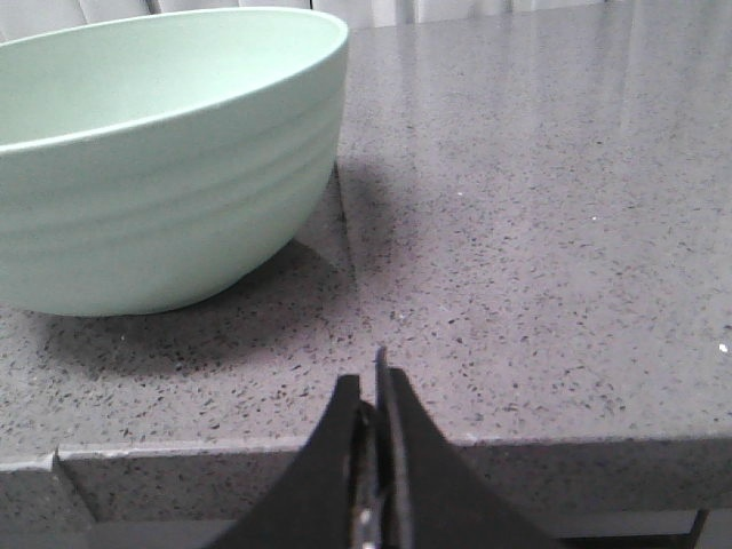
Within 0.045 m, is the end effector aimed at the bowl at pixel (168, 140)? Write 1 for yes and 0 for no.
0
What is the projected distance from the fingertips to the bowl along the approach direction?
Approximately 0.061 m.
